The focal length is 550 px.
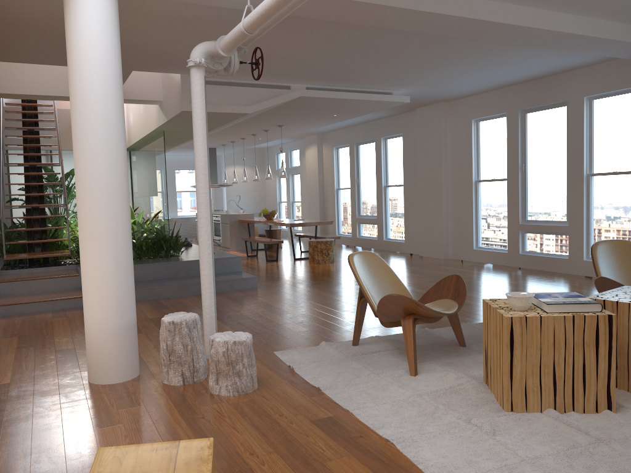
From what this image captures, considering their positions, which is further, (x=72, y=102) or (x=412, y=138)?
(x=412, y=138)

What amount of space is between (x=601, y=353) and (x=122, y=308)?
2.82 meters

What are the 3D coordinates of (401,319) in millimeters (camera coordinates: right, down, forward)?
(565, 545, 3593)

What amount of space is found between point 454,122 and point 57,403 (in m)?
7.77

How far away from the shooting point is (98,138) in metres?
3.42

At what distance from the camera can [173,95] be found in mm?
7051

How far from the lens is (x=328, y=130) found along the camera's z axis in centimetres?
1280

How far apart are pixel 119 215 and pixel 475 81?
5.83 m

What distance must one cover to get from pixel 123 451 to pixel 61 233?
732 centimetres

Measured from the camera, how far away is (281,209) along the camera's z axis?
16.4 meters

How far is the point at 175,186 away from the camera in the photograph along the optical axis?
16.6 metres

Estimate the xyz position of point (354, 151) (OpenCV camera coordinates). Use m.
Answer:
(0.88, -1.92, 12.27)

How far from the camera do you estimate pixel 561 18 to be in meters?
5.10

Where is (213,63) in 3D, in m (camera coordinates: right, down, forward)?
(-0.77, -1.31, 4.12)

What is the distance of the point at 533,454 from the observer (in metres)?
2.37

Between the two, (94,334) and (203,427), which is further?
(94,334)

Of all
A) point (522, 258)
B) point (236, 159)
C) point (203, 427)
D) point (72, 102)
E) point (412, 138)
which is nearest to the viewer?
point (203, 427)

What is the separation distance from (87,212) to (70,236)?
5276mm

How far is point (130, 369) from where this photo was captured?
3.61 meters

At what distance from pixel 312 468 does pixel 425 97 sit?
749 cm

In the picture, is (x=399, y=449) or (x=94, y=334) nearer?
(x=399, y=449)

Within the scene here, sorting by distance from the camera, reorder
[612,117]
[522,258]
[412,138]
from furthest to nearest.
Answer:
[412,138], [522,258], [612,117]

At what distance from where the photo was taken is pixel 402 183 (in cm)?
1091
